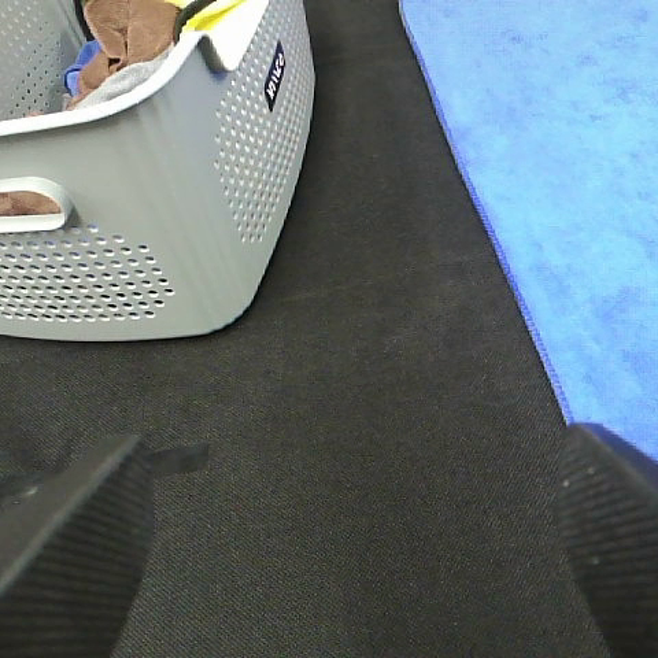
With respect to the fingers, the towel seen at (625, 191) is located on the right.
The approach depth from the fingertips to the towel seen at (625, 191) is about 380mm.
